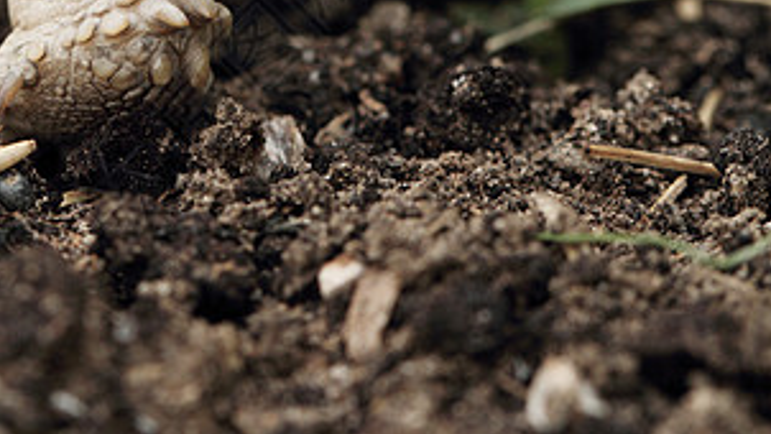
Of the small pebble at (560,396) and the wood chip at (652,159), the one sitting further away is the wood chip.
